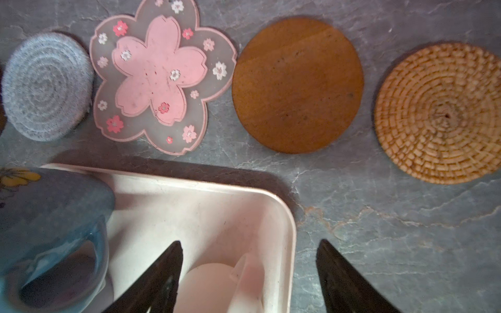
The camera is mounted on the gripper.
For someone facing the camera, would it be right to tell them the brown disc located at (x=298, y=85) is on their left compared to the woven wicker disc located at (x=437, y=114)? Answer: no
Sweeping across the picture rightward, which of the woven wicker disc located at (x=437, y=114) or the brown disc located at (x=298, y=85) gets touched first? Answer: the brown disc
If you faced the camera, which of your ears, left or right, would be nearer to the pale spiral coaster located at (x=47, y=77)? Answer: right
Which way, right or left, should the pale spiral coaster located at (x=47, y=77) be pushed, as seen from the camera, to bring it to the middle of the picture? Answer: right
